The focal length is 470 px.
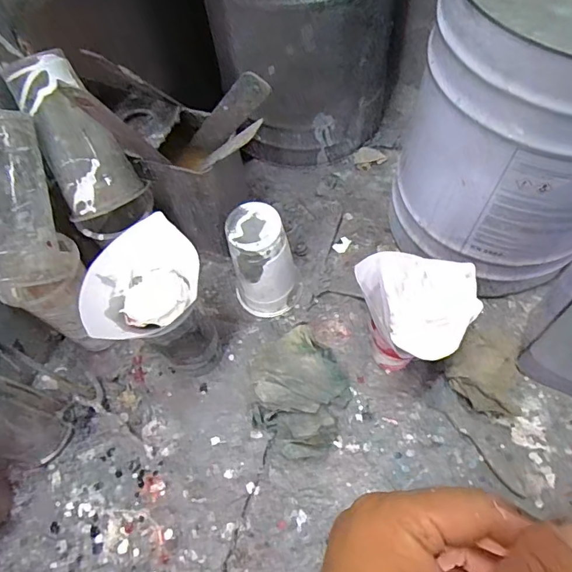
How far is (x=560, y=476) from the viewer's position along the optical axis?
50.9 cm

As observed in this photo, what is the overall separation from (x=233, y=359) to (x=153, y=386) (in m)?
0.106

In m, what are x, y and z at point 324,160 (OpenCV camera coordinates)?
(0.060, -0.198, 0.735)

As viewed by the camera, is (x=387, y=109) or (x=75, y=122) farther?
(x=387, y=109)

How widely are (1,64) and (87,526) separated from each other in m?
0.491

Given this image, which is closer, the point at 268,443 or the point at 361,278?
the point at 361,278

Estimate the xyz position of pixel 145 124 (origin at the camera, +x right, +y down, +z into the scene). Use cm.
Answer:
(-16.9, -19.4, 56.3)

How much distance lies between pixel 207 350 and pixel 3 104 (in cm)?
33.7

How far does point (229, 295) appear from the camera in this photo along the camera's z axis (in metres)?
0.657

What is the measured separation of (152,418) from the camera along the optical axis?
0.568 metres

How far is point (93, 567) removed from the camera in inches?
19.37

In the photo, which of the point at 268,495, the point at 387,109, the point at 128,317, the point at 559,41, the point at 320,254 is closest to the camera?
the point at 559,41

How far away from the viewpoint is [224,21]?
1.949 ft

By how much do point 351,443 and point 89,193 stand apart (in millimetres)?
402

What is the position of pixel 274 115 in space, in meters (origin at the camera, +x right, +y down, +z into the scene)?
(-0.016, -0.245, 0.671)

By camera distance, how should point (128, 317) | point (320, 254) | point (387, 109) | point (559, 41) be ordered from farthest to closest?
point (387, 109)
point (320, 254)
point (128, 317)
point (559, 41)

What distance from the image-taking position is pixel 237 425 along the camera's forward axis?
55.1cm

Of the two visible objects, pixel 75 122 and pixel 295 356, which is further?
pixel 295 356

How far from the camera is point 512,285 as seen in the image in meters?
0.601

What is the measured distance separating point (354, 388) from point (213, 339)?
0.183 m

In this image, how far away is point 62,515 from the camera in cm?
52.1

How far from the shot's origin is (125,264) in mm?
489

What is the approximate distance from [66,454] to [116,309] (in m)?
0.214
